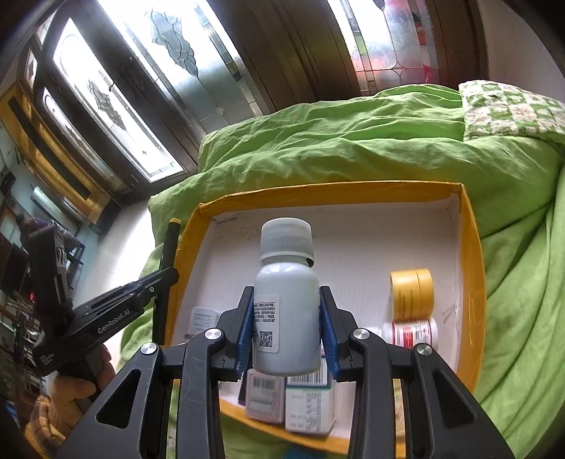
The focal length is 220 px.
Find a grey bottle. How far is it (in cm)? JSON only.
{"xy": [286, 317], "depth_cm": 8.9}
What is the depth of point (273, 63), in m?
0.65
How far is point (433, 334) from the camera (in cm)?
11.5
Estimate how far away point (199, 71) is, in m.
0.72
